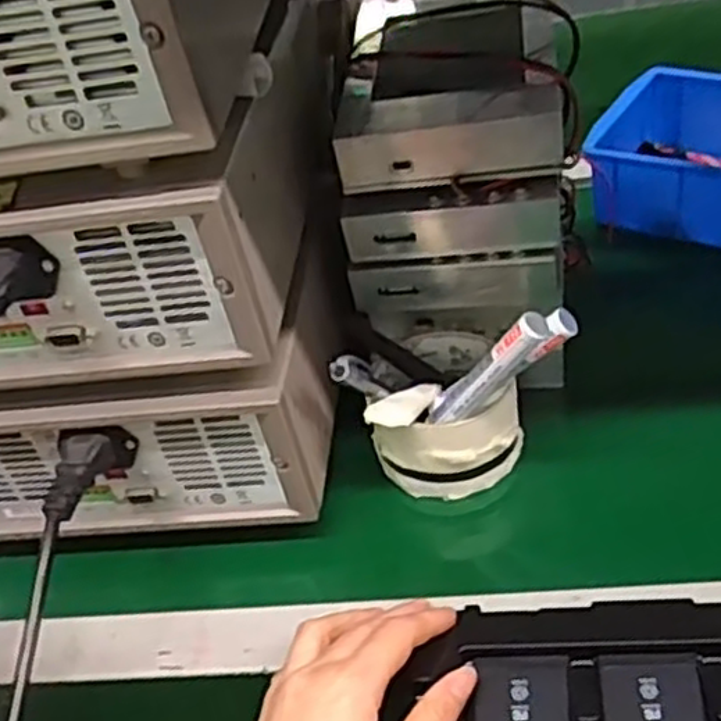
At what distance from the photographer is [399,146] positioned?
1.616ft

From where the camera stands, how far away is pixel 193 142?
0.37m

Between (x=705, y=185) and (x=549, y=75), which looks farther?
(x=705, y=185)

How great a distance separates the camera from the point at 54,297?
424 mm

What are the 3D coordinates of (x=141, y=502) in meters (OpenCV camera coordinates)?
(-0.119, 0.078, 0.499)

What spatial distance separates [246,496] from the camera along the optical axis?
49.2 cm

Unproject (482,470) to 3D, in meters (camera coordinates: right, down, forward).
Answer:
(0.067, 0.061, 0.497)

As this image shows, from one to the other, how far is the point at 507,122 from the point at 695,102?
29.6 cm

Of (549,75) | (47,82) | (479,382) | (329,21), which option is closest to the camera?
(47,82)

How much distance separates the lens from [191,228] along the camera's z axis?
1.296ft

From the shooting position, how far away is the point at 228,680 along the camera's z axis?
44.1 centimetres

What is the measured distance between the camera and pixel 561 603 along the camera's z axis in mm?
425

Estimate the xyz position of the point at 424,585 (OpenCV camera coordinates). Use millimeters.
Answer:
(39, 139, 549)

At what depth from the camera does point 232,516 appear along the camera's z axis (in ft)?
1.64

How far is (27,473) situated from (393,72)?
30.1 cm

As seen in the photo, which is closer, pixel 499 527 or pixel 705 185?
pixel 499 527

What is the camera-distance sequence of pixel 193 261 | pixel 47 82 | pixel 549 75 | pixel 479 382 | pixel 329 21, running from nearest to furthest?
pixel 47 82 → pixel 193 261 → pixel 479 382 → pixel 549 75 → pixel 329 21

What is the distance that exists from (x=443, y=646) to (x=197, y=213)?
0.22 metres

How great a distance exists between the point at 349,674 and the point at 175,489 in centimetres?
16.6

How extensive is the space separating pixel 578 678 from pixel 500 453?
0.14 meters

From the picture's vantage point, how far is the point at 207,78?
1.215 feet

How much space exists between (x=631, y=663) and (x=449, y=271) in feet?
0.79

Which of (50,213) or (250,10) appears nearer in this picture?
(50,213)
